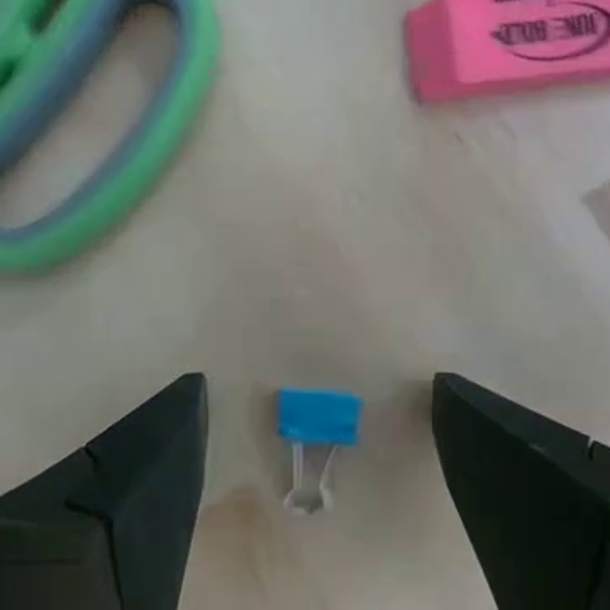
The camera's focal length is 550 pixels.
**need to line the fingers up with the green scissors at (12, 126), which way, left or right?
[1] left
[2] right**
[1]

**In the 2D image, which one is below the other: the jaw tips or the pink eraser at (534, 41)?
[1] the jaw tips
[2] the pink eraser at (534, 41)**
[1]

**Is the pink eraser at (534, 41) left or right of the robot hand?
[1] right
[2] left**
[1]

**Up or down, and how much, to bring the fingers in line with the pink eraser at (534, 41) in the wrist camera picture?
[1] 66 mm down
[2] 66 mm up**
[2]

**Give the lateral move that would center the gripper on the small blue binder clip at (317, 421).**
3 mm left

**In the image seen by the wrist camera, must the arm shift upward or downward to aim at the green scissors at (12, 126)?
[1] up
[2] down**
[1]

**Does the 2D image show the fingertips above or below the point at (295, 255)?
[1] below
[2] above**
[1]

